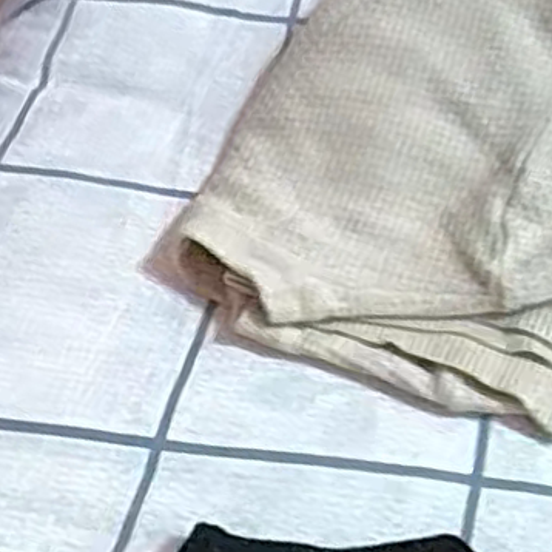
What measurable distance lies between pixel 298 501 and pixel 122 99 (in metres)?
0.283

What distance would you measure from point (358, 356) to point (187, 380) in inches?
3.30

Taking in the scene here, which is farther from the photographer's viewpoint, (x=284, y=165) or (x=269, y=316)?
(x=284, y=165)

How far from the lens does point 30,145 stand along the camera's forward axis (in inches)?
21.78

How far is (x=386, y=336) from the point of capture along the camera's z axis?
457mm

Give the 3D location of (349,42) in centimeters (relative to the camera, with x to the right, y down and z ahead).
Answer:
(4.2, -13.3, 53.8)

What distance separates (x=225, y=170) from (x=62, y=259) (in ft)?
0.328

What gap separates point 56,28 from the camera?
2.022 ft

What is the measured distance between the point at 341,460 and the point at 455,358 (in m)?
0.074

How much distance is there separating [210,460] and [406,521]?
0.093 metres

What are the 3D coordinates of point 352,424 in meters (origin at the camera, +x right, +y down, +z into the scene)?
(0.036, 0.070, 0.446)

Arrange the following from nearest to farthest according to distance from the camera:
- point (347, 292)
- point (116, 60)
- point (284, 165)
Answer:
point (347, 292)
point (284, 165)
point (116, 60)

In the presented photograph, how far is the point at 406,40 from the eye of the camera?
0.527 m

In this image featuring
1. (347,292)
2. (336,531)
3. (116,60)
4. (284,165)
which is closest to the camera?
(336,531)

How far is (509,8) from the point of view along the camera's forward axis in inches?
20.44

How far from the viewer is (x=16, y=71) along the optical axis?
0.602m

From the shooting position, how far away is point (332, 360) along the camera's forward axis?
1.513 ft

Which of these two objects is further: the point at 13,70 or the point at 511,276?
the point at 13,70

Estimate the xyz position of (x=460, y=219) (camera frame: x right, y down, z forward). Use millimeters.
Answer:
(93, -28, 478)

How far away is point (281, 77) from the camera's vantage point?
0.546 m

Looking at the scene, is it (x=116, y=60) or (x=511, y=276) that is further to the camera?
(x=116, y=60)

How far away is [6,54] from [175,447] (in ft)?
1.018

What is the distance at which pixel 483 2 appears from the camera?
52.4 cm
